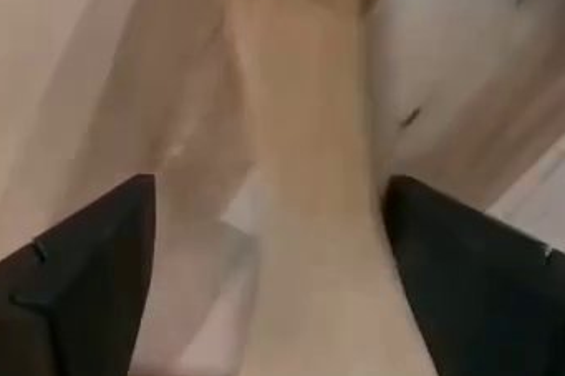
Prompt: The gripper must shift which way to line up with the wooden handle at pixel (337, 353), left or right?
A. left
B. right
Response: B

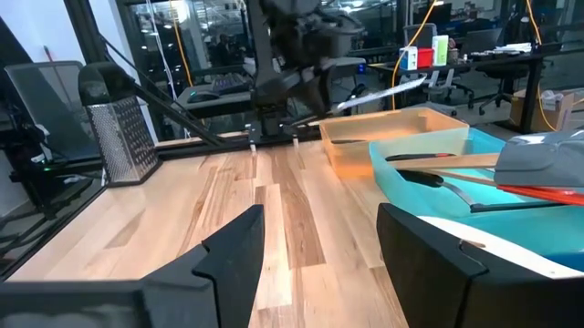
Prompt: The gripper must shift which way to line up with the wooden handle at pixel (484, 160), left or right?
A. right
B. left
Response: A

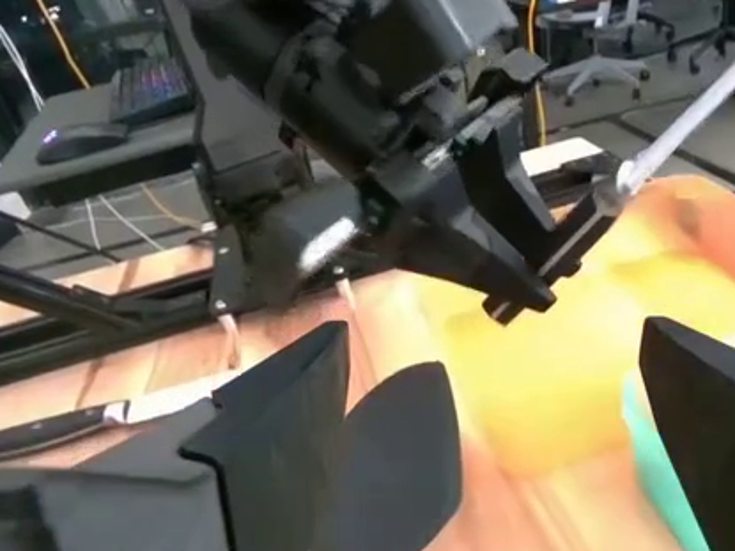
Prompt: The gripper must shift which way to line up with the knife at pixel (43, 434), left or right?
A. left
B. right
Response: A

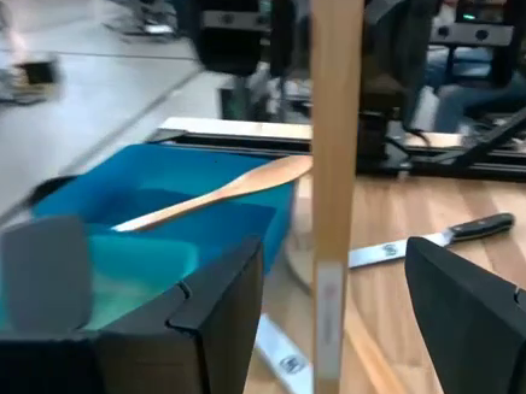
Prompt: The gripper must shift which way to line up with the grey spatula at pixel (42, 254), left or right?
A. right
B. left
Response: B

